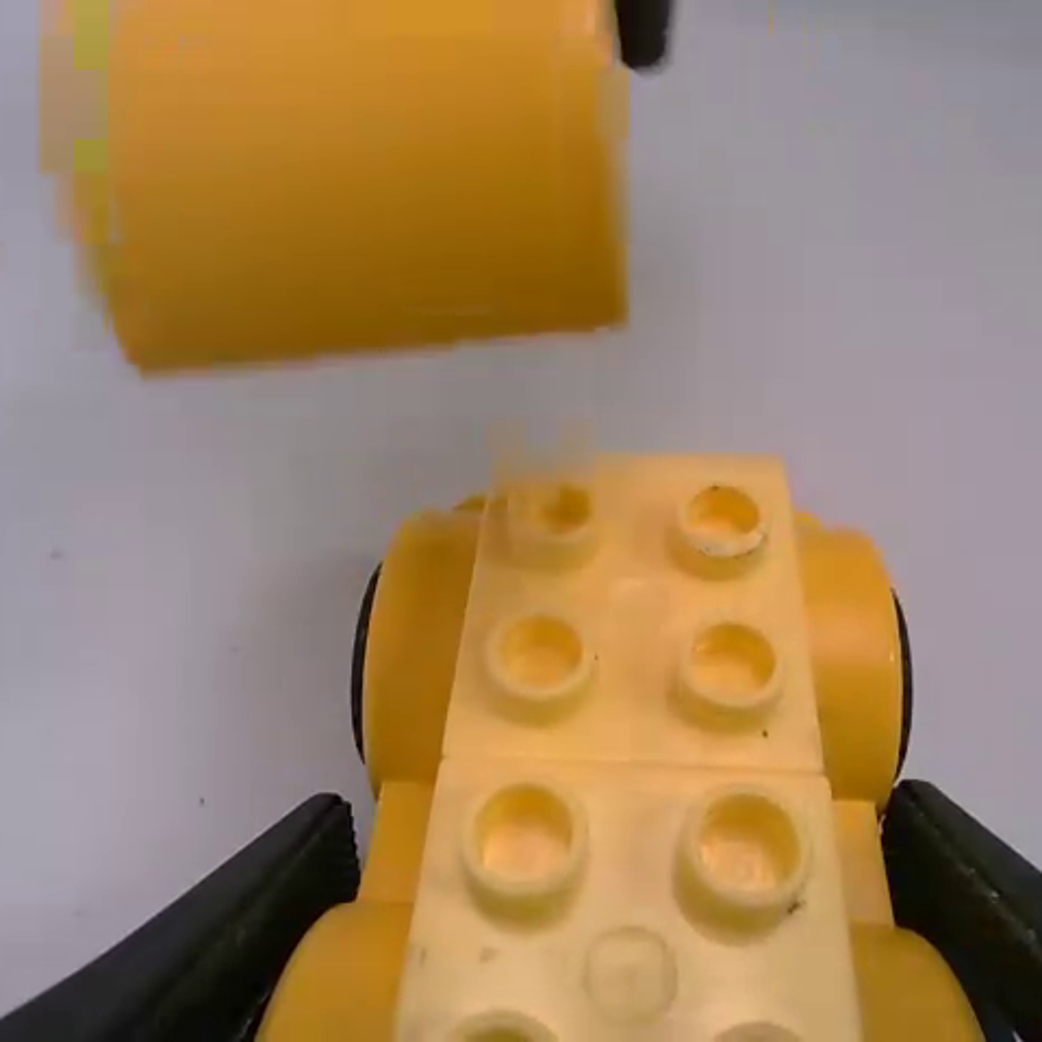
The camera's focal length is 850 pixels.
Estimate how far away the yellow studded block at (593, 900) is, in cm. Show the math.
True size ≈ 3.1 cm
Endpoints: (419, 898), (840, 903)
Size in the image = √((840 − 419)² + (903 − 898)²) = 421 px
Distance = focal length × true size / size in the image = 850 × 3.1 / 421 = 6.3 cm
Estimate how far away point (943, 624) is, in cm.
12.9
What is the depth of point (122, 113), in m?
0.049
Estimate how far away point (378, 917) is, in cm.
7.2
